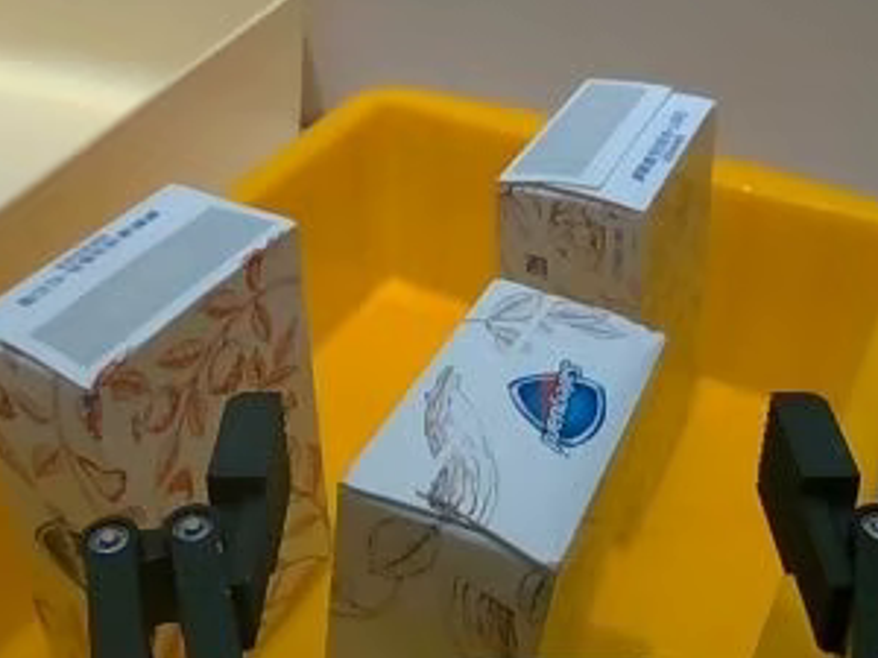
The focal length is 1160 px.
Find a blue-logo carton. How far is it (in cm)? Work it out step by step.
Position in the image: (510, 451)
Opposite edges: (361, 452), (576, 545)
Size in pixels = √((576 - 361)² + (545 - 452)²) = 234 px
Real size ≈ 3.5 cm
Depth = focal length × real size / size in pixels = 1160 × 3.5 / 234 = 17.4 cm
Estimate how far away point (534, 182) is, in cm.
25.3
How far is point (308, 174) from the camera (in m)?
0.33
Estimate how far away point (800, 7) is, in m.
0.39
